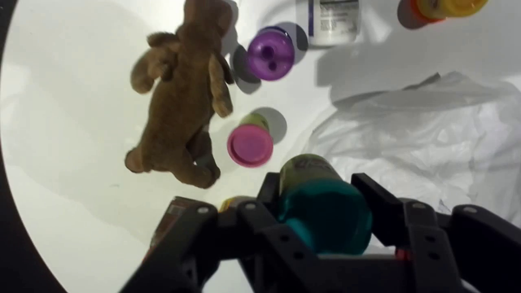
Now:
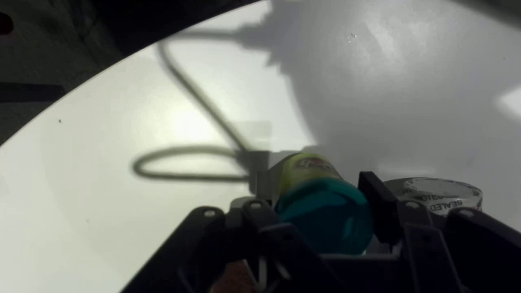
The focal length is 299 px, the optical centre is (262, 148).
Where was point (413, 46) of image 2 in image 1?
out of view
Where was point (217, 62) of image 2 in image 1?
out of view
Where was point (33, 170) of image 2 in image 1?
out of view
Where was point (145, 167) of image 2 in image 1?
out of view
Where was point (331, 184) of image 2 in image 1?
moved
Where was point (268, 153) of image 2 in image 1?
out of view
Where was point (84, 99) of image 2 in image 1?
out of view
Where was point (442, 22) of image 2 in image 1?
out of view
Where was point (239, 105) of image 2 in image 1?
out of view
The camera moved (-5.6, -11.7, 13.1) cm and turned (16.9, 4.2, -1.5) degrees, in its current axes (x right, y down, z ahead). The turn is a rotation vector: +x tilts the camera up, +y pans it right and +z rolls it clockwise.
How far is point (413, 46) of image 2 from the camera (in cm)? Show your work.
Match in image 1: out of view, so can't triangulate
Estimated depth ≈ 18.5 cm
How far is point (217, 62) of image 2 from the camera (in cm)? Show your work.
Match in image 1: out of view, so can't triangulate
Estimated depth ≈ 18.7 cm
